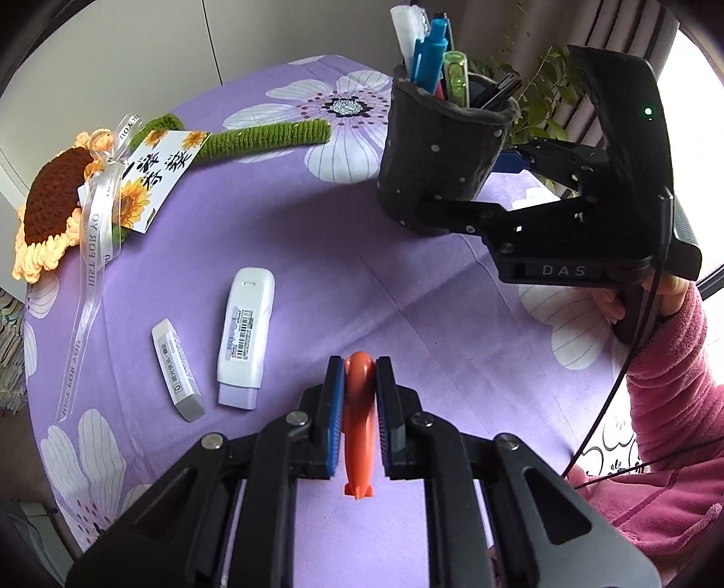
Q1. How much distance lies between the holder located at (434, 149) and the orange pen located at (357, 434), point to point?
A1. 13.6 cm

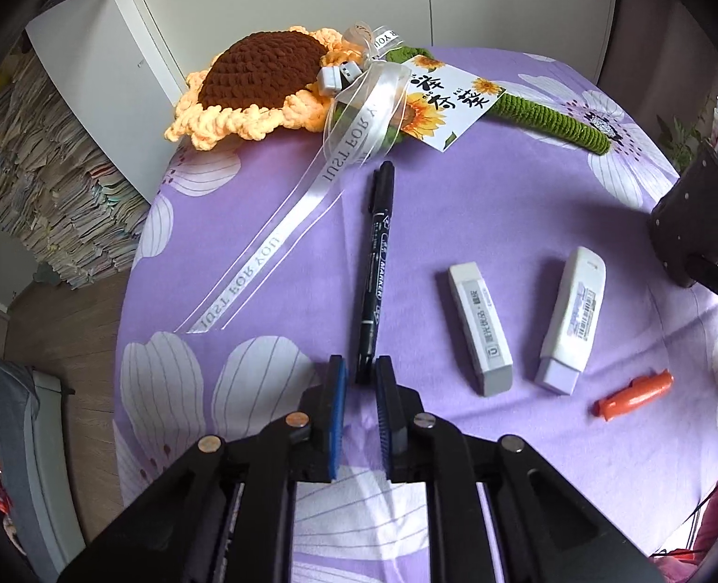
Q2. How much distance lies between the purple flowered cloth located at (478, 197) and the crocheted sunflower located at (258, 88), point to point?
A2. 18.6 cm

